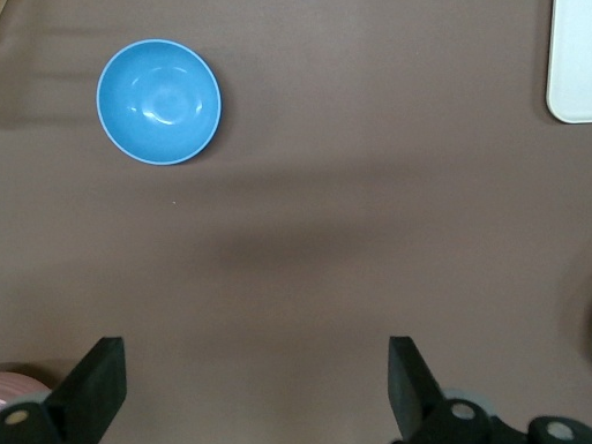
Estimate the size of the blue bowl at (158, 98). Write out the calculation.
Physical span ≈ 13.7 cm
Edges: (159, 39), (159, 164)
Span in pixels = 164 − 39 = 125 px
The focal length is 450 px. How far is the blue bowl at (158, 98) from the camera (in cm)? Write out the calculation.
Depth = focal length × physical span ÷ span in pixels = 450 × 13.7 ÷ 125 = 49.3 cm
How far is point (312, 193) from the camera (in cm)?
55.4
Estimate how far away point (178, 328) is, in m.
0.590
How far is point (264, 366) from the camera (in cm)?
60.2
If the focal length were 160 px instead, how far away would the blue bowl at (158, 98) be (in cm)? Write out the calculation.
Depth = focal length × physical span ÷ span in pixels = 160 × 13.7 ÷ 125 = 17.5 cm
